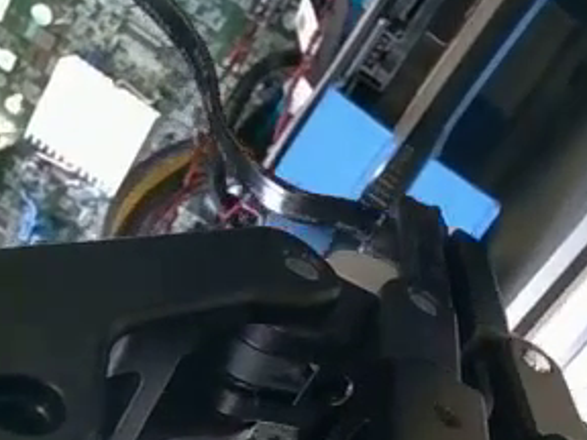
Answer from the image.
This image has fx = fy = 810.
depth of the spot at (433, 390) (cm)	9.4
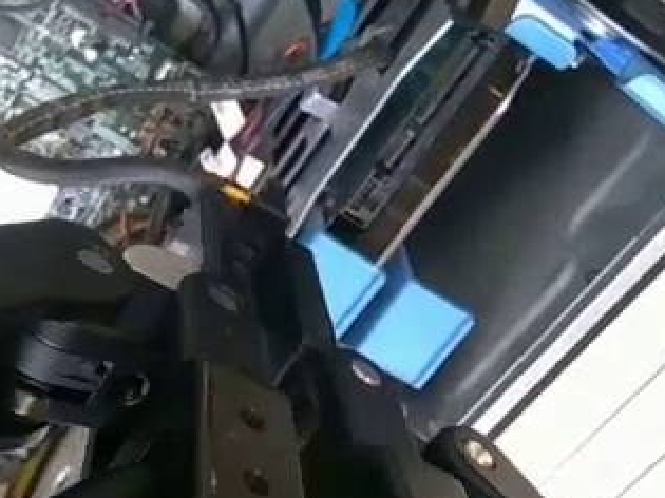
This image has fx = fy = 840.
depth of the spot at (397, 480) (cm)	10.0
